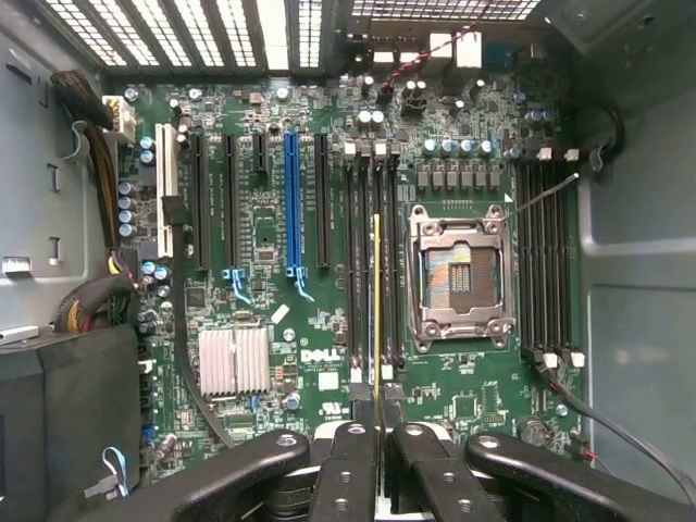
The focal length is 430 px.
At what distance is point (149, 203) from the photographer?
284mm

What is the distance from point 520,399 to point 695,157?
18.5 centimetres

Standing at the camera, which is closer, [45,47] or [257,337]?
[45,47]

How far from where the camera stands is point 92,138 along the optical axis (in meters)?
0.252

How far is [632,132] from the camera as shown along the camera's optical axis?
265 mm

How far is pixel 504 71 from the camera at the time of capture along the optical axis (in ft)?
1.012

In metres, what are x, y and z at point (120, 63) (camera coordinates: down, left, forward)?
(-0.129, 0.144, 0.269)

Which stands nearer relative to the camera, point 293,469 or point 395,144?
point 293,469

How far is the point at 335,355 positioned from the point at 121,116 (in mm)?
205

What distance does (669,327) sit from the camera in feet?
0.782

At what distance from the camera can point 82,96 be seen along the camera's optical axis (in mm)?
219

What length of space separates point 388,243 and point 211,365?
0.471ft

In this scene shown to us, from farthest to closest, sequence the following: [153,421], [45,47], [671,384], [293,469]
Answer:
[153,421] → [671,384] → [45,47] → [293,469]

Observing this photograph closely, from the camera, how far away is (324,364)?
295 millimetres

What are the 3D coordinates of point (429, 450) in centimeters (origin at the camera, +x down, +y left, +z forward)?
(4.3, -1.9, 10.0)

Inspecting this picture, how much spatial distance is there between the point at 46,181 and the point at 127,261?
0.217ft

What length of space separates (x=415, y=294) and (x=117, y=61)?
0.243 meters

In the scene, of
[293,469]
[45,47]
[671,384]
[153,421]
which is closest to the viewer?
[293,469]

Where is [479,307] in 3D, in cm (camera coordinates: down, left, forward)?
(2.9, -9.3, 30.2)

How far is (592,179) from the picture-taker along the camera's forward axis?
30.5 centimetres

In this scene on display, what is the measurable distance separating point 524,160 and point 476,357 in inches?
5.61

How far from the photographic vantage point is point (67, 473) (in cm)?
18.0
